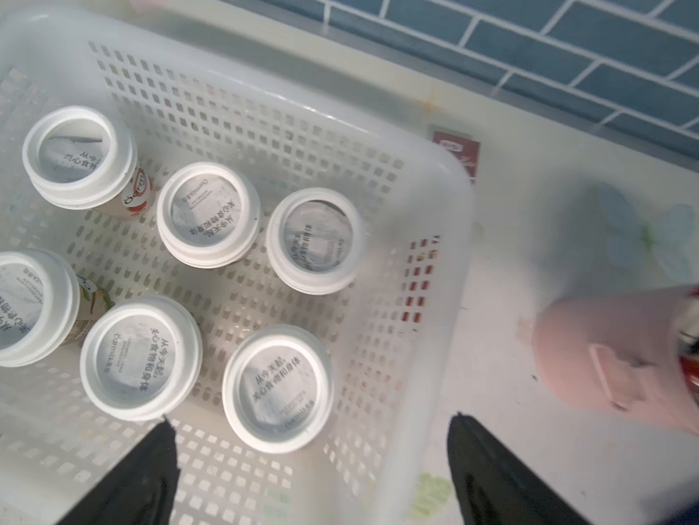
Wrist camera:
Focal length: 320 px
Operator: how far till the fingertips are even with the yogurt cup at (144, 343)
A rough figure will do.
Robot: 0.10 meters.
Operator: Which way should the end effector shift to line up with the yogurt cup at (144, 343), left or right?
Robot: Left.
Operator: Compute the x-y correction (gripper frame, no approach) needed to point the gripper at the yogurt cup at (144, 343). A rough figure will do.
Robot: Left 0.11 meters, down 0.06 meters.
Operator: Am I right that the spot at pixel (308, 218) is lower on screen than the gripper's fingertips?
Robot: No.
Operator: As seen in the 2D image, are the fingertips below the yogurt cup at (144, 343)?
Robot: Yes.
